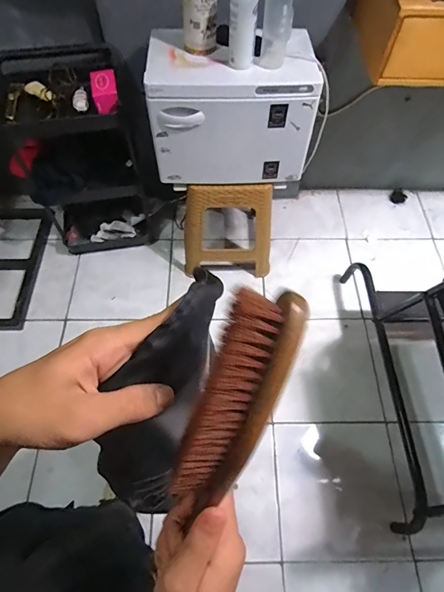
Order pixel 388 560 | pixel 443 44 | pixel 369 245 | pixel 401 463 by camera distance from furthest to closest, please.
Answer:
pixel 369 245
pixel 401 463
pixel 388 560
pixel 443 44

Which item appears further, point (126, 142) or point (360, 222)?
point (360, 222)

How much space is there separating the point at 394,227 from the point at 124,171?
3.981 ft

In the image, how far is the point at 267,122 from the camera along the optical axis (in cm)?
99.4

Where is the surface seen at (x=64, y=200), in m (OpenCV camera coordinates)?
(-0.567, -0.342, 1.314)

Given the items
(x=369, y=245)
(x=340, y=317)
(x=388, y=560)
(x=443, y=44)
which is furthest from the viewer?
(x=369, y=245)

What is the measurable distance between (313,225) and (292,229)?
10.7cm

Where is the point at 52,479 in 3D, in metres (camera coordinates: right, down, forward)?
(-0.536, 0.579, 1.155)

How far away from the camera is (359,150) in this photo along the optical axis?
1578 mm

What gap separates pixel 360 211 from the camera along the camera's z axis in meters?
1.736

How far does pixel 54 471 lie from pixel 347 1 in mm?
1684

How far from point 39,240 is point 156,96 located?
103.0 cm

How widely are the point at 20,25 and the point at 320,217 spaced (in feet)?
4.468

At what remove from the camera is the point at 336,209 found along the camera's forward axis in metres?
1.749

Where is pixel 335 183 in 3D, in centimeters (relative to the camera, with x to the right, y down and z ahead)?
(54.5, -54.2, 176.2)

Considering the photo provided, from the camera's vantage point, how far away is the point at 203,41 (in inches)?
37.73

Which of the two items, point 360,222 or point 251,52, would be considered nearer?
point 251,52

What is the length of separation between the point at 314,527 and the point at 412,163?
1.506 metres

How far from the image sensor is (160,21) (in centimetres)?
116.9

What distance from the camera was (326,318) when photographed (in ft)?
4.868

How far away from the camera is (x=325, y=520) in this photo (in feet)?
3.702

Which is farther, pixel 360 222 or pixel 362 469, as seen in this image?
pixel 360 222

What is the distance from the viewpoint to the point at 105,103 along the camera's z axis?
1081mm
